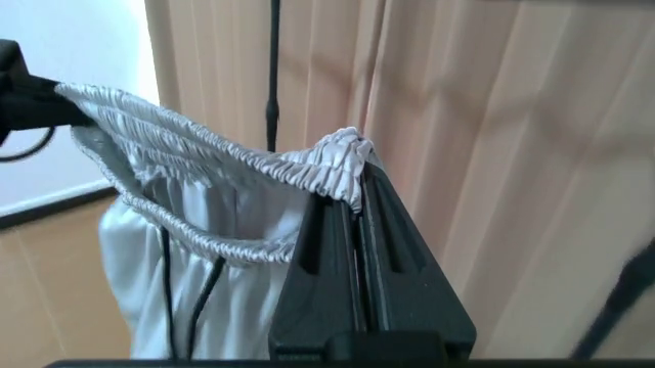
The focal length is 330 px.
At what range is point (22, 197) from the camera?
1.65 metres

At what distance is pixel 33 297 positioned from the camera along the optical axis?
1.28m

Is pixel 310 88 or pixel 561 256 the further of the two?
pixel 310 88

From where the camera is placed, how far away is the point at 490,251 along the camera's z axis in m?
0.90

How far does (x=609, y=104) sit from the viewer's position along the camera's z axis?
629 mm

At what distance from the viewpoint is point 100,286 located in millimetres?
1348

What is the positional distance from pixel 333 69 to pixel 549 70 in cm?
52.4

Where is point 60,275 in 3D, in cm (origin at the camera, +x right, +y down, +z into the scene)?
(-111.9, 37.8, 137.9)

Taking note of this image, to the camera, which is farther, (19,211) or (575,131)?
(19,211)

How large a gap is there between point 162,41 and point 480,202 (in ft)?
4.50

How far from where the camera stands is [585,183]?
0.70 m

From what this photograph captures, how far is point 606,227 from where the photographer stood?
0.70 meters

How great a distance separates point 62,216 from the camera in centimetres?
169.7

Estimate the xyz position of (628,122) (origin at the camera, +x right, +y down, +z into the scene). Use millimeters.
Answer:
(581, -123, 620)

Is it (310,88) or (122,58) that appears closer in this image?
(310,88)

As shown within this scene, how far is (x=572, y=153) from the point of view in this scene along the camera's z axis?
2.282 ft

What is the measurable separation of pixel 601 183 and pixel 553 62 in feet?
0.89

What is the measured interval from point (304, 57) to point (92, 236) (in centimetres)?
137.4

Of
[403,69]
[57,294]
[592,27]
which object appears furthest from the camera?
[57,294]

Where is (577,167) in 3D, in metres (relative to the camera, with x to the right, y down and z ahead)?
(0.542, -0.041, 0.698)

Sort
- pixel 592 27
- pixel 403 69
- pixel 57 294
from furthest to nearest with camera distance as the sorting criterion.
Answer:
pixel 57 294
pixel 403 69
pixel 592 27

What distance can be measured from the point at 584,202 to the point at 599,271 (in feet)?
0.57

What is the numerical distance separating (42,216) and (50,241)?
9.48 inches
